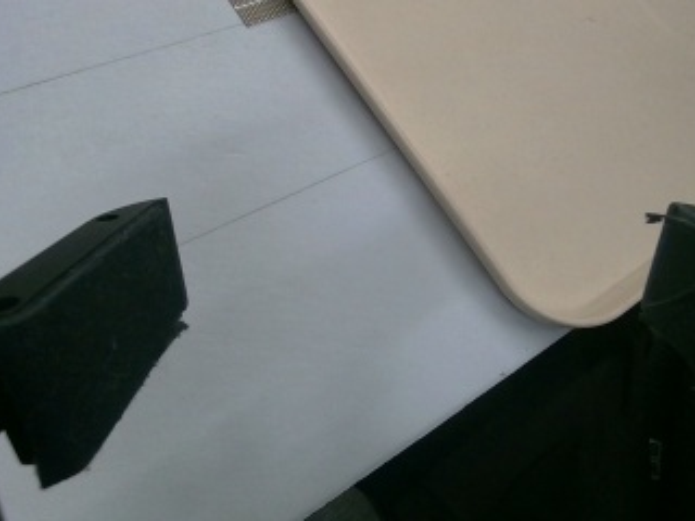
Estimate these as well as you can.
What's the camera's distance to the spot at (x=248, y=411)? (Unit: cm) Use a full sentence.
The spot at (x=248, y=411) sits 16.3 cm from the camera.
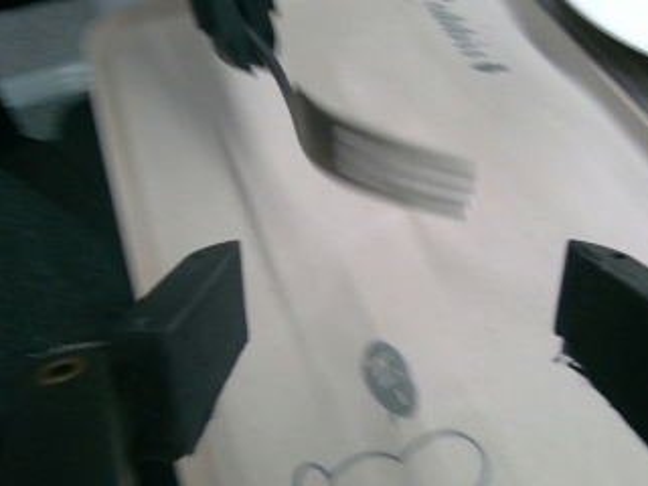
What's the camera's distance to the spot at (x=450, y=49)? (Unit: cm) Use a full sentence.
The spot at (x=450, y=49) sits 26.5 cm from the camera.
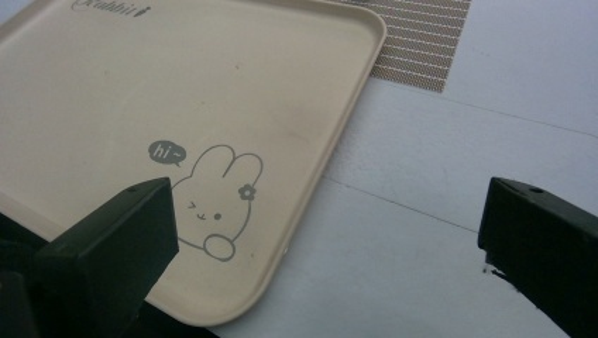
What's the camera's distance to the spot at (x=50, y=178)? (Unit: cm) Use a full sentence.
The spot at (x=50, y=178) sits 22.3 cm from the camera.
